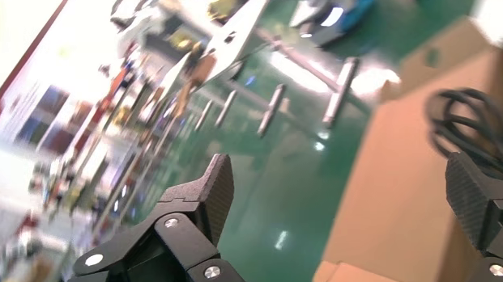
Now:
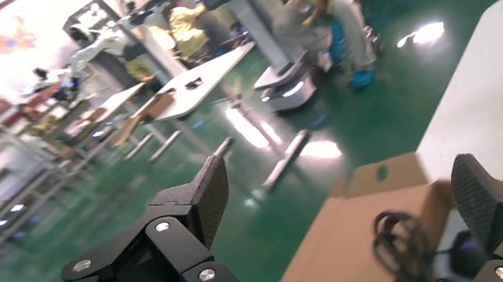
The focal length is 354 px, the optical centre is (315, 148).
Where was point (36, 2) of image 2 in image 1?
[77, 7]
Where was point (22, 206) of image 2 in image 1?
[127, 189]
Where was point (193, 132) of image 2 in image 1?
[247, 88]
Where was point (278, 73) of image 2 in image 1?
[313, 5]
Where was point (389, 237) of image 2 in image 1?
[448, 121]
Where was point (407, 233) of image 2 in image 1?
[470, 112]
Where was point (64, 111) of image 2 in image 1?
[134, 99]
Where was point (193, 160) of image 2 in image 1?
[253, 116]
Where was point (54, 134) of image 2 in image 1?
[132, 122]
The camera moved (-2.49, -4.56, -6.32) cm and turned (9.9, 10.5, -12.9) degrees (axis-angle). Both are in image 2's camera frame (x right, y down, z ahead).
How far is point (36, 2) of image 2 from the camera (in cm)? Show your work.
Match in image 1: (77, 7)
Lens distortion: small
Without the rotation = (77, 7) rotated by (-9.9, -10.5, 12.9) degrees = (27, 0)
Parallax in x = 27 − 36 = -9 px, too small to triangulate
Depth ≈ 390.1 cm
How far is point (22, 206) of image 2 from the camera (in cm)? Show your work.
Match in image 1: (127, 189)
Lens distortion: small
Without the rotation = (127, 189) rotated by (-9.9, -10.5, 12.9) degrees = (14, 203)
Parallax in x = 14 − 22 = -8 px, too small to triangulate
Depth ≈ 396.1 cm
